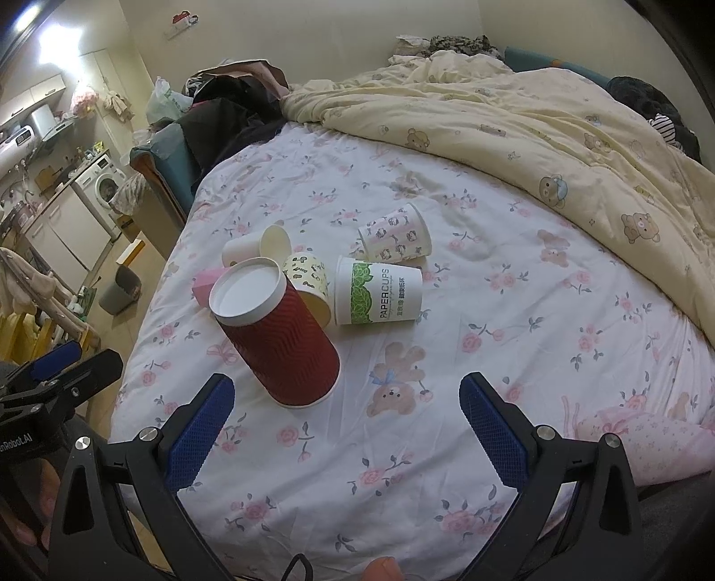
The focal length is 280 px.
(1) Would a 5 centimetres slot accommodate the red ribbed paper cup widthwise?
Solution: Nope.
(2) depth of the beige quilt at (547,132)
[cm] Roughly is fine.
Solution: About 38 centimetres.
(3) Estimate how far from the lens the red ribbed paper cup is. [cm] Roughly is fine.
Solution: About 17 centimetres.
